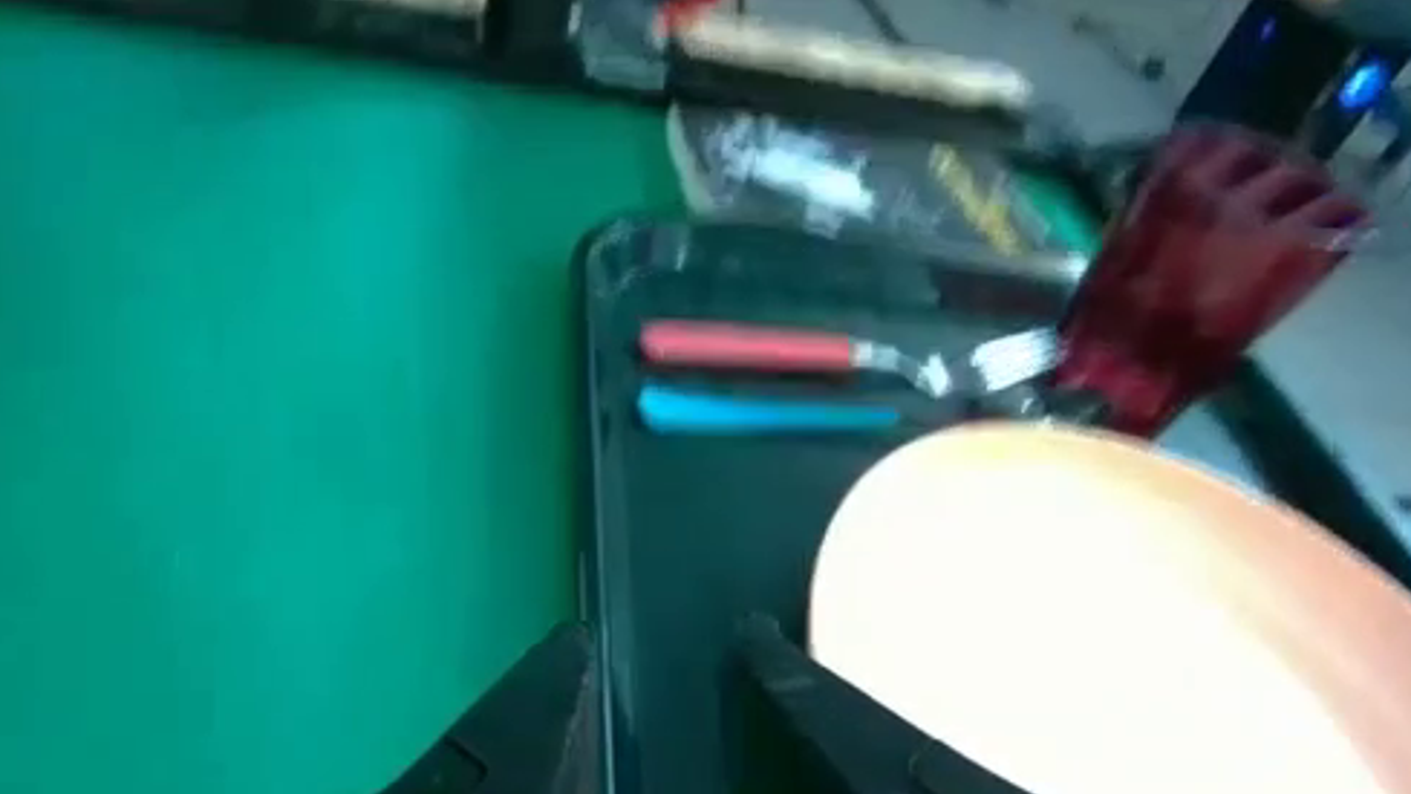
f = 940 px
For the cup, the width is 73 millimetres.
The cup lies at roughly 351 millimetres from the camera.
